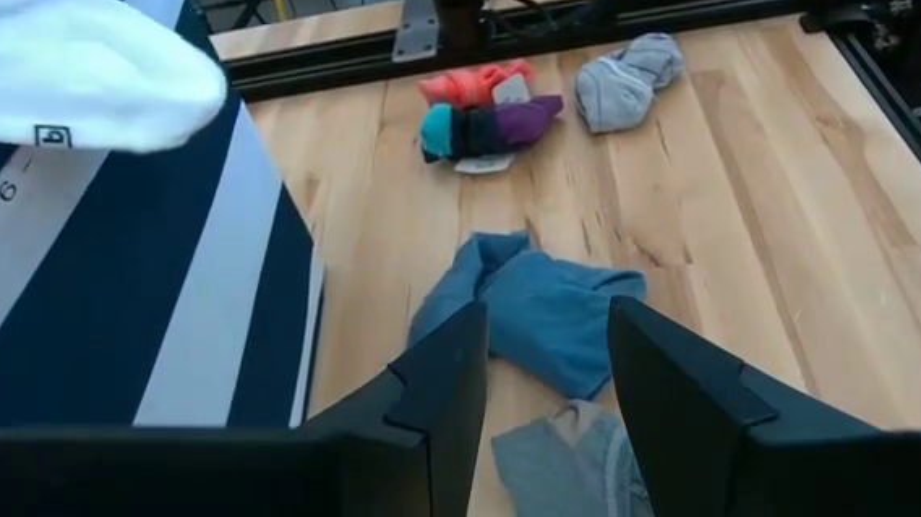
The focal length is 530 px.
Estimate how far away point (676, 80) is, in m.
0.535
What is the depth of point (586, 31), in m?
0.594
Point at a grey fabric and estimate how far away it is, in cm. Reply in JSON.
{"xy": [631, 72], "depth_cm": 50.6}
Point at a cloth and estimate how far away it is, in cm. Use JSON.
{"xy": [545, 295], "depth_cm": 34.3}
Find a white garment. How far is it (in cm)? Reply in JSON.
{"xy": [99, 80], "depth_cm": 16.6}
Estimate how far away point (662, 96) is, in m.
0.523
